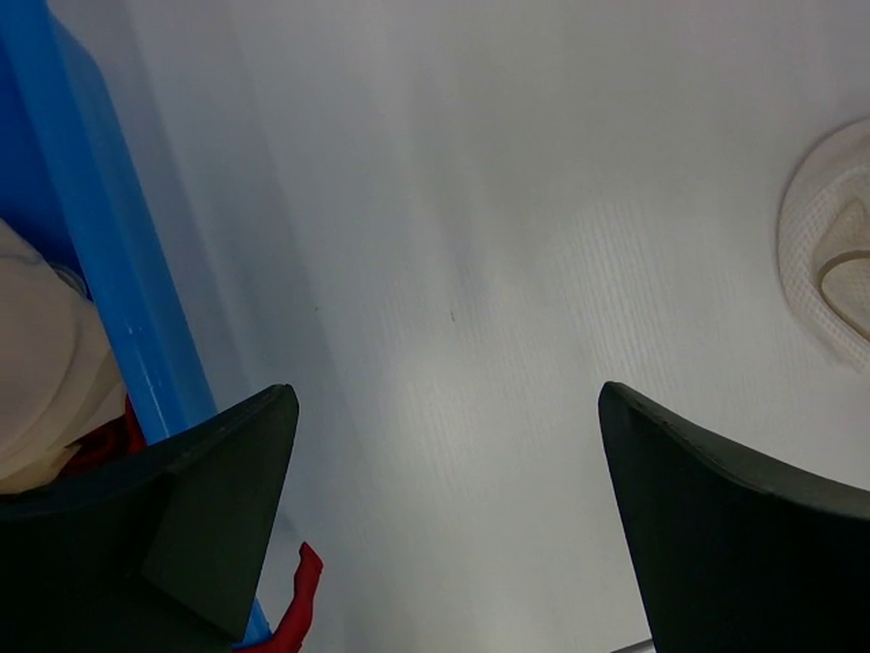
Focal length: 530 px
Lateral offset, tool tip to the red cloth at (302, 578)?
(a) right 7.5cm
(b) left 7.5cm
b
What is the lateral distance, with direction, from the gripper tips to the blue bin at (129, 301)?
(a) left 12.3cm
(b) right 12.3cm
a
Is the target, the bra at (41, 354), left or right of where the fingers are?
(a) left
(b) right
a
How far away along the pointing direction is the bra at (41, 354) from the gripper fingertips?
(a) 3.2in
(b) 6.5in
a
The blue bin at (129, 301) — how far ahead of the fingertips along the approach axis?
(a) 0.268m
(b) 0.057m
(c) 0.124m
b
